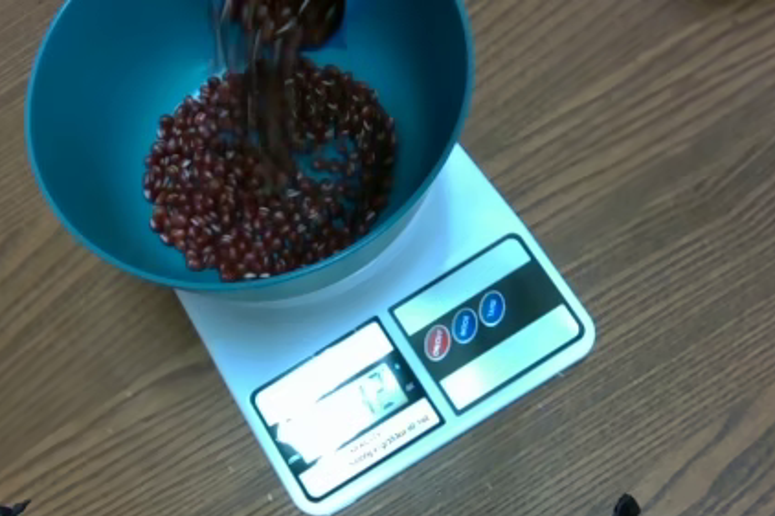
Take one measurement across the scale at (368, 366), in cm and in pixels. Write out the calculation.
Actual size: about 15.2 cm
Edge pixels: (241, 411), (537, 244)
Size in the image = sqrt((537 - 241)^2 + (411 - 244)^2) = 340 px
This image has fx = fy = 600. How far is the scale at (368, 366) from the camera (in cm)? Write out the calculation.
Depth = focal length * actual size / size in the image = 600 * 15.2 / 340 = 26.8 cm
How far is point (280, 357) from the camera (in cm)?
26.9
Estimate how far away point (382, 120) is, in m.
0.270
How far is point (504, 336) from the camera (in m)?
0.261
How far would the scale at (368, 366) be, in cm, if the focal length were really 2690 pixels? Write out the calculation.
Depth = focal length * actual size / size in the image = 2690 * 15.2 / 340 = 120.3 cm
